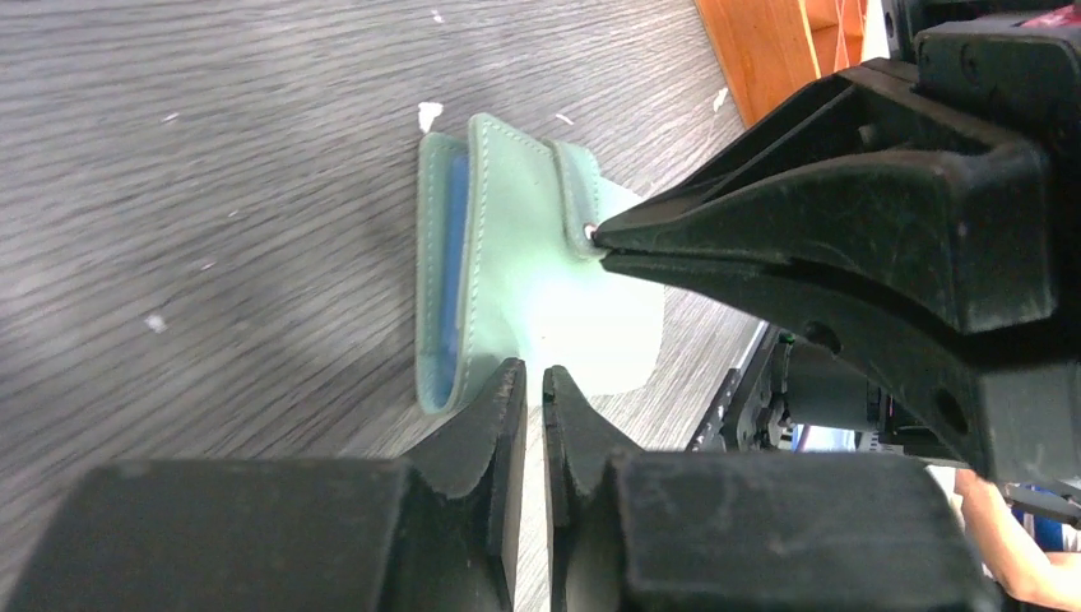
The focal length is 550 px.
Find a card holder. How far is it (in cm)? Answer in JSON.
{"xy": [519, 296], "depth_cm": 15.2}
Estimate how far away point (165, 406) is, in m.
0.097
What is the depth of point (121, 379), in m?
0.092
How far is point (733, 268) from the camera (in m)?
0.129
